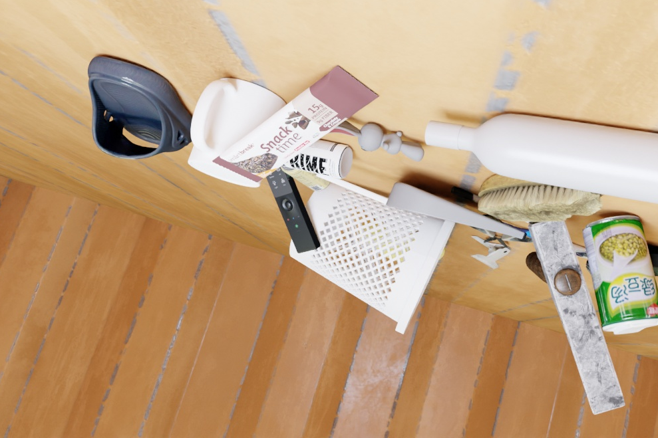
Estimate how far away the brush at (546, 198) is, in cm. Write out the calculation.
Opposite edges: (479, 189), (597, 211)
Real size across the view ≈ 12.6 cm
Apparent size = √((597 - 479)² + (211 - 189)²) = 120 px
Focal length ≈ 610 px
Distance = focal length × real size / apparent size = 610 × 12.6 / 120 = 64.0 cm
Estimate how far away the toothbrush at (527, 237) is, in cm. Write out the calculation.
Opposite edges: (484, 216), (586, 250)
Real size across the view ≈ 15.5 cm
Apparent size = √((586 - 484)² + (250 - 216)²) = 108 px
Distance = focal length × real size / apparent size = 610 × 15.5 / 108 = 87.5 cm
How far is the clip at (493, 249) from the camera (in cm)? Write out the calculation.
Opposite edges: (472, 255), (507, 255)
Real size across the view ≈ 6.2 cm
Apparent size = 507 - 472 = 35 px
Distance = focal length × real size / apparent size = 610 × 6.2 / 35 = 108.1 cm
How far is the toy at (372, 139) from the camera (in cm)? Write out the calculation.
Opposite edges: (332, 131), (423, 150)
Real size across the view ≈ 9.4 cm
Apparent size = √((423 - 332)² + (150 - 131)²) = 93 px
Distance = focal length × real size / apparent size = 610 × 9.4 / 93 = 61.7 cm
